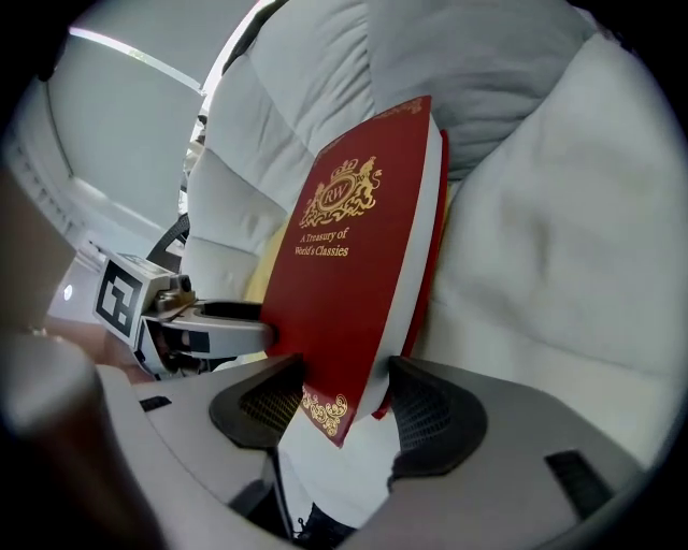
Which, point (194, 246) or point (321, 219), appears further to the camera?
point (194, 246)

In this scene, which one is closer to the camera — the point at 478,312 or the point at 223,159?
the point at 478,312

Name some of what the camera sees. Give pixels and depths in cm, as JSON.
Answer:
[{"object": "book", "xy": [345, 290], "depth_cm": 10.9}]

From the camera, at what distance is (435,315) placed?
11.6cm

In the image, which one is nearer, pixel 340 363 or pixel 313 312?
pixel 340 363

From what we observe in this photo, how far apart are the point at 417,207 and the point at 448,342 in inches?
3.81

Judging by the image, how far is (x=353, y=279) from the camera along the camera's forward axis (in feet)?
0.338

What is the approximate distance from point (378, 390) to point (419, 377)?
0.040m

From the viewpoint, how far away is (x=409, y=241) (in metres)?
0.082

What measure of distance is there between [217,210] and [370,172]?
40.1 cm

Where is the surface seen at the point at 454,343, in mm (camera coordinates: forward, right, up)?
(99, 82, -48)

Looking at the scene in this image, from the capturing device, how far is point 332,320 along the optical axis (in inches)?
4.09

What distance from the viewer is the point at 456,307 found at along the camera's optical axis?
10.5 centimetres

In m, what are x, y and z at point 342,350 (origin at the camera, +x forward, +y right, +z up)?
(0.087, 0.001, -0.041)

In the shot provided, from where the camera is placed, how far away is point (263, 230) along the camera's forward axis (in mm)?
358

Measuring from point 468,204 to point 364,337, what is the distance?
14.1 cm

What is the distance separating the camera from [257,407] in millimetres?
61

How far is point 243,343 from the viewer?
11.9 centimetres
